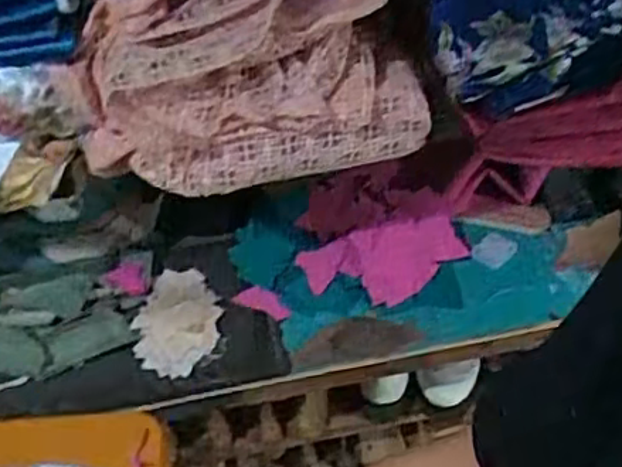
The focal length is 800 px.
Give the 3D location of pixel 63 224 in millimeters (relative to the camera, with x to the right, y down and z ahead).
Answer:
(-345, -13, 1131)

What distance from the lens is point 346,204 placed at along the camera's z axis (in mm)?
1034

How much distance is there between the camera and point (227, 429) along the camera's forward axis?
3.368 feet

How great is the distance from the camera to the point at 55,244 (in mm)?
1102

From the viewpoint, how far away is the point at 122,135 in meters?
0.738

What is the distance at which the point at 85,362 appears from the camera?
3.012 ft

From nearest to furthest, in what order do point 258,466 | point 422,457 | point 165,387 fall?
1. point 422,457
2. point 165,387
3. point 258,466

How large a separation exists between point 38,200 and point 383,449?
2.281ft

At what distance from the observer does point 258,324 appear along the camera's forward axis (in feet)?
3.113

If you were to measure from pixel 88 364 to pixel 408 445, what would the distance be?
1.805 feet

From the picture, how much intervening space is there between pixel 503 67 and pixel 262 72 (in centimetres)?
22.3

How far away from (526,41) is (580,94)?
74mm

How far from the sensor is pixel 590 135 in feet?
2.538

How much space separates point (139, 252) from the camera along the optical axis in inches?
40.98

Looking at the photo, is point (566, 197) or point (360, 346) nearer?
point (360, 346)

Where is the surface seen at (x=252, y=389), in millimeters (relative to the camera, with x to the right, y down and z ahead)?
(-65, 177, 918)

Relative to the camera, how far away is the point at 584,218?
102.8 cm

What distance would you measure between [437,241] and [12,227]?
22.49 inches

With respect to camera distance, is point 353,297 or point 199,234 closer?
point 353,297

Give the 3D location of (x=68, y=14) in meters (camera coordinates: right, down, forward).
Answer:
(-0.214, -0.194, 0.708)

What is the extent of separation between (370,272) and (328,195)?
0.414 ft

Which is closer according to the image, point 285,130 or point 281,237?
point 285,130

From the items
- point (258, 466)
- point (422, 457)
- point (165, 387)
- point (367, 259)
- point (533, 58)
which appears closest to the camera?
point (422, 457)
